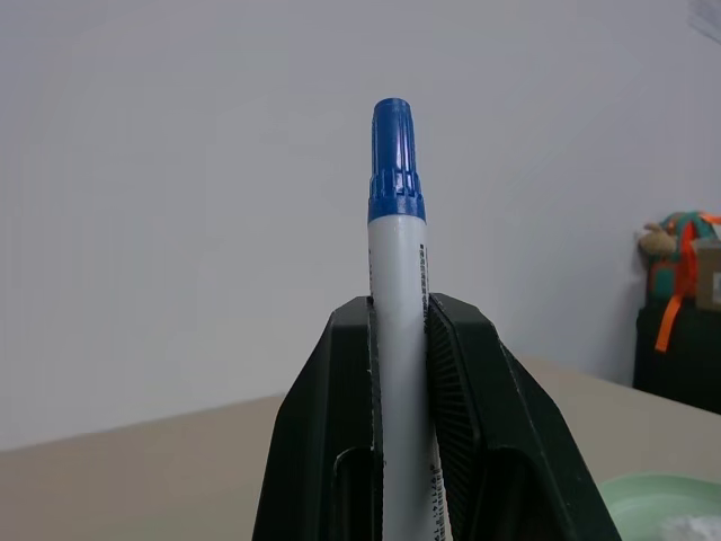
Query: Which is farther out, point <469, 436> or point <543, 55>?
Result: Point <543, 55>.
Query: Point <686, 265> is how far from the camera?
Result: About 93.9 cm.
Query: Which object, point <471, 388> or point <436, 499>, has more distance to the camera?
Result: Point <436, 499>.
